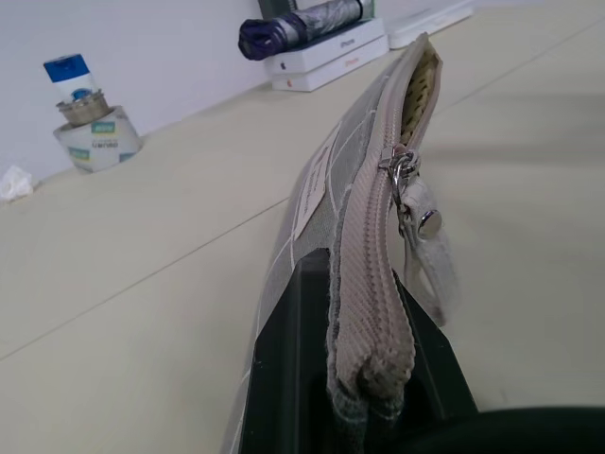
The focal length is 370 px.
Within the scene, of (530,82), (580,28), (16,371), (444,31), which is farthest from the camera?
(444,31)

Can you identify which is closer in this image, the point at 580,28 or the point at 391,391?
the point at 391,391

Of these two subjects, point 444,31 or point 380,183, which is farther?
point 444,31

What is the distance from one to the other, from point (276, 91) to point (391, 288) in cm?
55.2

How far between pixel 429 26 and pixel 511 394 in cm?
60.7

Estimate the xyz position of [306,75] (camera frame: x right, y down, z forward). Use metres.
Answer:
(0.007, -0.208, 0.502)

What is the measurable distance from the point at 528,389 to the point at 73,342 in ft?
0.742

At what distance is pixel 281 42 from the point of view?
0.505 m

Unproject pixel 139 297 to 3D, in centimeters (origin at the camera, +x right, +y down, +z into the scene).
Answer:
(-10.2, 4.4, 23.3)

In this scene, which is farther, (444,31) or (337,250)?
(444,31)

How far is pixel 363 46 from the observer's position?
542 millimetres

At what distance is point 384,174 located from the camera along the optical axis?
0.087 m

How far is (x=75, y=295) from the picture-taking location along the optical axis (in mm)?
253

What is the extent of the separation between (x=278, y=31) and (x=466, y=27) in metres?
0.309

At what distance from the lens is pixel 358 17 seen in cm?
57.1

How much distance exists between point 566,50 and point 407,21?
0.266 metres

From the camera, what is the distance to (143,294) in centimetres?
23.5

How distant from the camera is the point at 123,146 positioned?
49.1cm

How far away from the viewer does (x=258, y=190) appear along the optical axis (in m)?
0.316

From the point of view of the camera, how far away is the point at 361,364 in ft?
0.189

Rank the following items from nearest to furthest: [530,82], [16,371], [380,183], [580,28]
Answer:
1. [380,183]
2. [16,371]
3. [530,82]
4. [580,28]

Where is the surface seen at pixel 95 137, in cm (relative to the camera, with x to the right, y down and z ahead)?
(-26.3, -11.6, 47.0)
